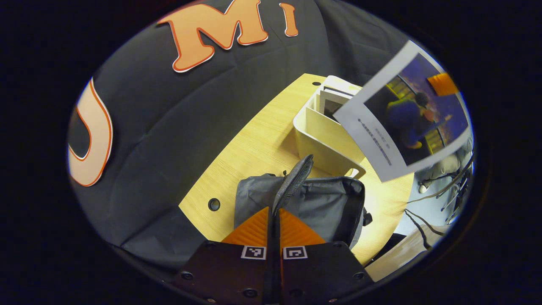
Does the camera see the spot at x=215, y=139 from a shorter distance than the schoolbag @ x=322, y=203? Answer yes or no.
no

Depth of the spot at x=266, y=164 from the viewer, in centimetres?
Around 50.1 centimetres.

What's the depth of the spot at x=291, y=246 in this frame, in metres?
The camera is 0.072 metres from the spot at x=291, y=246.

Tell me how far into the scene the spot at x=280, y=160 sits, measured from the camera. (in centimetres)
49.8 centimetres or so.

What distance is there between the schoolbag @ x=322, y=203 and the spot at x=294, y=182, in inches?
About 11.0 inches, straight-line.

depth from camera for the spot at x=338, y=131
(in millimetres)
370 millimetres from the camera.

